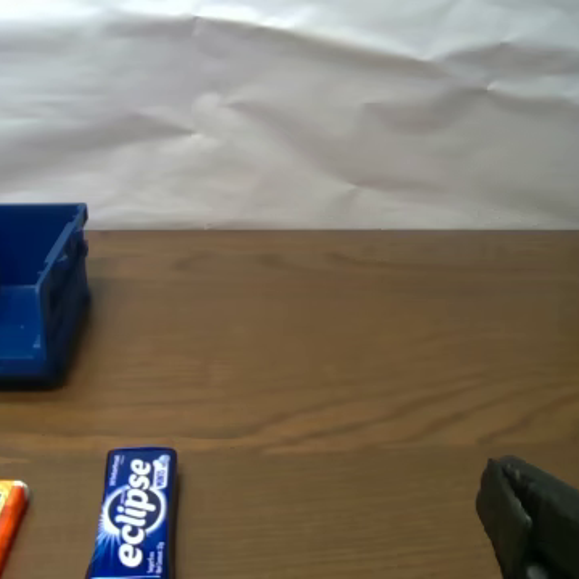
1. Give the distance from the end effector fingertips to the blue pack.
7.3 inches.
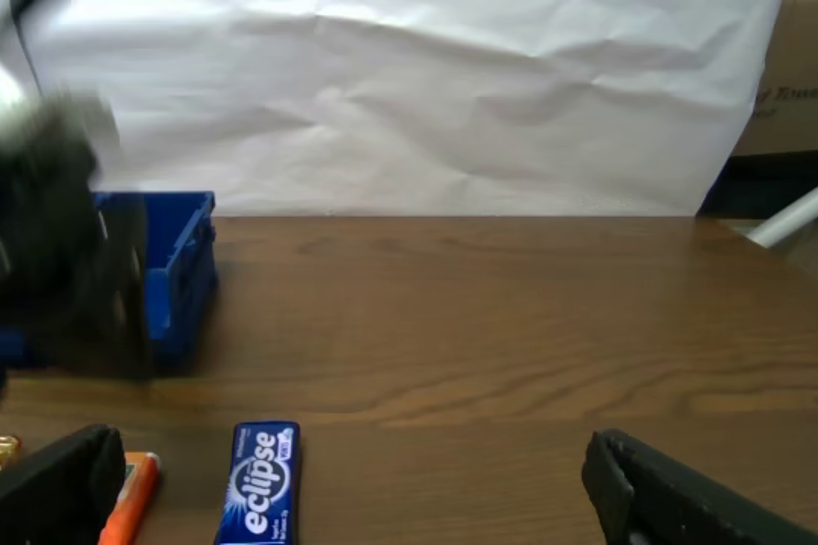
2. Give the distance from the end effector fingertips to the blue pack.
6.8 inches.
